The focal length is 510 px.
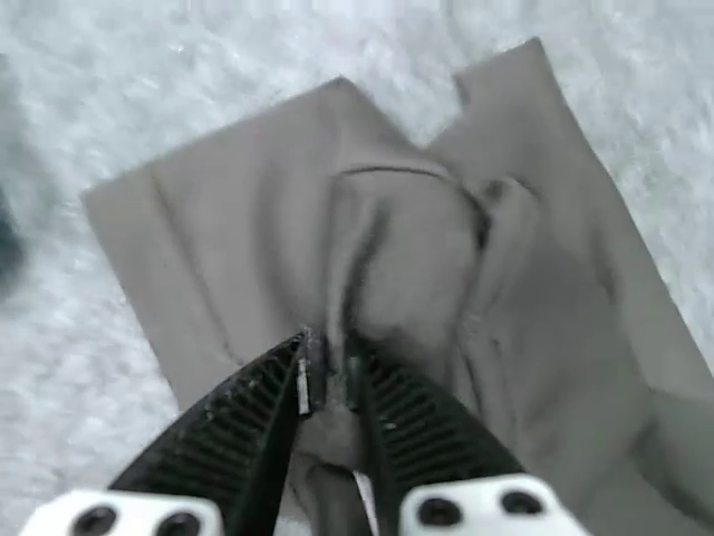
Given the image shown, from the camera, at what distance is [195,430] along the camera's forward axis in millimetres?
93

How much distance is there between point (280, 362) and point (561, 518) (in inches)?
2.47

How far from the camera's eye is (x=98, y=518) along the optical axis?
0.239 feet

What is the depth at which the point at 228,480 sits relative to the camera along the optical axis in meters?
0.082

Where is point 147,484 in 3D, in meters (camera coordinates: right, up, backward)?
(-0.031, -0.035, -0.080)

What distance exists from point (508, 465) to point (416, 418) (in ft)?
0.058

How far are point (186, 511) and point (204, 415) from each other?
25 millimetres

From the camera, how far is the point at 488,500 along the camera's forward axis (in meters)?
0.075

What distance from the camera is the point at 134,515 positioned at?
2.81 inches

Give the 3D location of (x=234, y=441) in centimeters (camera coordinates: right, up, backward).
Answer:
(-1.9, -3.2, -9.1)

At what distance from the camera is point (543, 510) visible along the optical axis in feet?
0.243

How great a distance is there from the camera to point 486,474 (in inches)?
3.26

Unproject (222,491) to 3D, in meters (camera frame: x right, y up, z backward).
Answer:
(-0.019, -0.036, -0.080)

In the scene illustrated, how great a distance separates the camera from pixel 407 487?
81mm

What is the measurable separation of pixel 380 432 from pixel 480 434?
0.018m

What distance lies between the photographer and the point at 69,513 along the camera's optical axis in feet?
0.234

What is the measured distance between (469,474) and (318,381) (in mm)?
47
